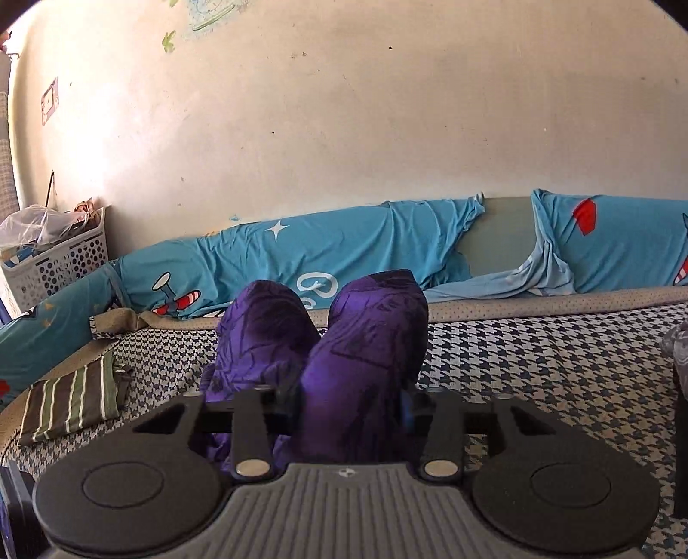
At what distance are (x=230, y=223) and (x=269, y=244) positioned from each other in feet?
0.55

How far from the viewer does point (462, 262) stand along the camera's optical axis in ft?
1.58

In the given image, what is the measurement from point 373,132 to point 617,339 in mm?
526

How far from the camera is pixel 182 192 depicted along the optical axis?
0.67 m

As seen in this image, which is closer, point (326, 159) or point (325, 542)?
point (325, 542)

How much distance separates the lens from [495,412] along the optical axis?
3.01 inches

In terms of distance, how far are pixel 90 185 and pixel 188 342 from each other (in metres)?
0.71

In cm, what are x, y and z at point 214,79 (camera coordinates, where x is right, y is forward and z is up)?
(-28.6, 53.6, 47.8)

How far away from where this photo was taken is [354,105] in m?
0.51

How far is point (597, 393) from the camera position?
267mm

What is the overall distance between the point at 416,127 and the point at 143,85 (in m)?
0.70

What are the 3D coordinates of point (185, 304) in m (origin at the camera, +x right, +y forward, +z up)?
(-0.356, 0.652, -0.012)

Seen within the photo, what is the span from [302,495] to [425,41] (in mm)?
643

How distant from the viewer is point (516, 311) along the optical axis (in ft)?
1.42

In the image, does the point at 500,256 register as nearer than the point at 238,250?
Yes

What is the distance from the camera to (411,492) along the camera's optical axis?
50 millimetres

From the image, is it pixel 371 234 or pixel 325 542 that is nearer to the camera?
pixel 325 542

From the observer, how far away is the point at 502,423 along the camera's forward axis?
0.07 meters

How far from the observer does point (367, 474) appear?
5.5 cm

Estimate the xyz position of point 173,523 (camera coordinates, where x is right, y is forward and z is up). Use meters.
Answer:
(-0.028, 0.037, -0.037)

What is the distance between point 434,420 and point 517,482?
0.03 meters

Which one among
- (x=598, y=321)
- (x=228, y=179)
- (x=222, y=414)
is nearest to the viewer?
(x=222, y=414)

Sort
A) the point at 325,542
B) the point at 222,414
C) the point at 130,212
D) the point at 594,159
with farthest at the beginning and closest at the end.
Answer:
1. the point at 130,212
2. the point at 594,159
3. the point at 222,414
4. the point at 325,542
